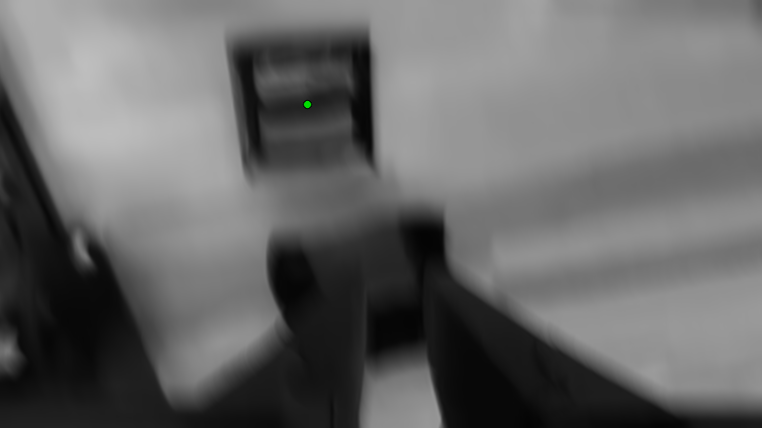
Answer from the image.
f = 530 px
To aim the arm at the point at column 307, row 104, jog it 3.4 cm to the left and 1.3 cm up.
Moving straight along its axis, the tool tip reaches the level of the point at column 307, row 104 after 15.6 cm.
